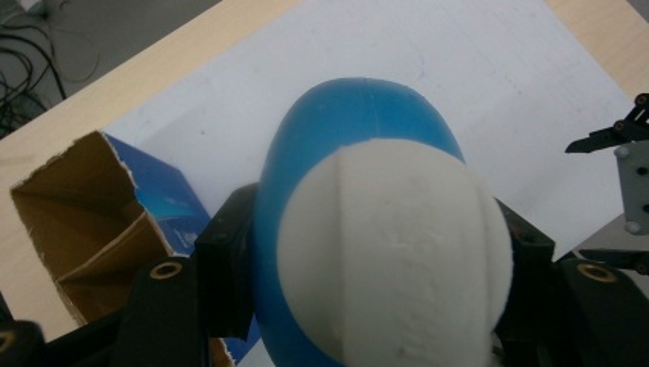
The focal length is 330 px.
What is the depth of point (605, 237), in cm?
43.6
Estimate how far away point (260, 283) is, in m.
0.08
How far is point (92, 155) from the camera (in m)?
0.33
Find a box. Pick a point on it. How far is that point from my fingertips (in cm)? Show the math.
Where the fingertips would meet: at (353, 205), depth ≈ 11.4 cm
Box: at (110, 210), depth ≈ 42.8 cm
Forward = object depth - fingertip depth = 42.8 - 11.4 = 31.4 cm
Right of the fingertips ≈ -28.7 cm
Down from the fingertips ≈ 2.7 cm
Distance = sqrt(forward^2 + right^2 + down^2) = sqrt(31.4^2 + (-28.7)^2 + 2.7^2) = 42.6 cm
